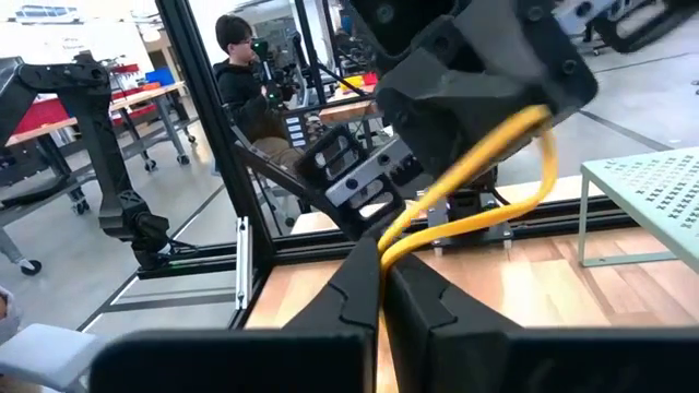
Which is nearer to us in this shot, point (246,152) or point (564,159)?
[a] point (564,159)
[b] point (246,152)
[b] point (246,152)
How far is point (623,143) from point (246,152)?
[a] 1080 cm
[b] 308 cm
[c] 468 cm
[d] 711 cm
[b] 308 cm
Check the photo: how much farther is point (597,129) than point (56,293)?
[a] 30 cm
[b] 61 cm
[b] 61 cm
